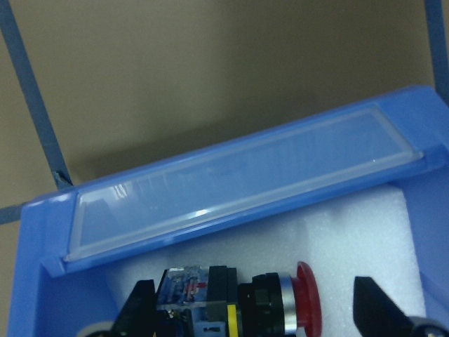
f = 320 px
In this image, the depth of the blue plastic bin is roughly 14.1 cm.
